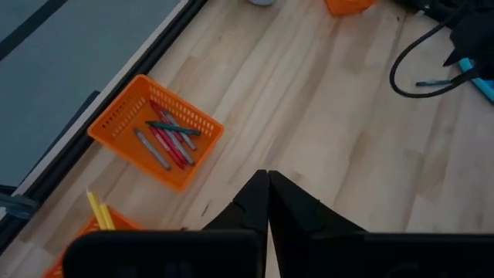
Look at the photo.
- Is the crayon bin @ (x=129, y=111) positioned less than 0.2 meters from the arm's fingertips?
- no
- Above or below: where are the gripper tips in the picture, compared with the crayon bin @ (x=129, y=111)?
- below
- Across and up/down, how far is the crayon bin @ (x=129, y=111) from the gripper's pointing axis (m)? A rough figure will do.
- 0.20 meters left / 0.03 meters down
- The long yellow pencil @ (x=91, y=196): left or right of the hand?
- left
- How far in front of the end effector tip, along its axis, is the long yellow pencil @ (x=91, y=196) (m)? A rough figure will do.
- 0.16 meters
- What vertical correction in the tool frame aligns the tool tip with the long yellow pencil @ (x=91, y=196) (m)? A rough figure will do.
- 0.11 meters down
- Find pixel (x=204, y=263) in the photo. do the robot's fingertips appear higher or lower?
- higher
